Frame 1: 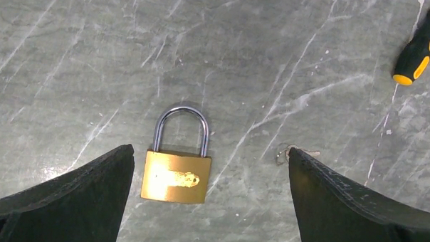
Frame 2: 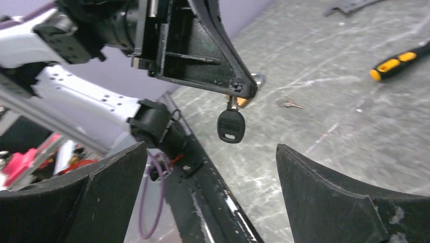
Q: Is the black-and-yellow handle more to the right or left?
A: right
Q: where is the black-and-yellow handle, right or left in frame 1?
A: right
